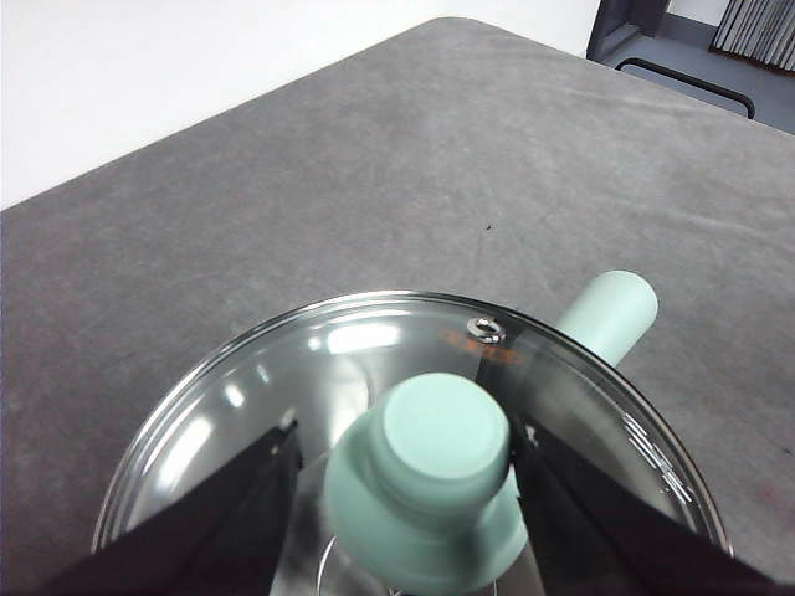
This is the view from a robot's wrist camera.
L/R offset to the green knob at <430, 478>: 0.4 cm to the right
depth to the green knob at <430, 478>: 11.0 cm
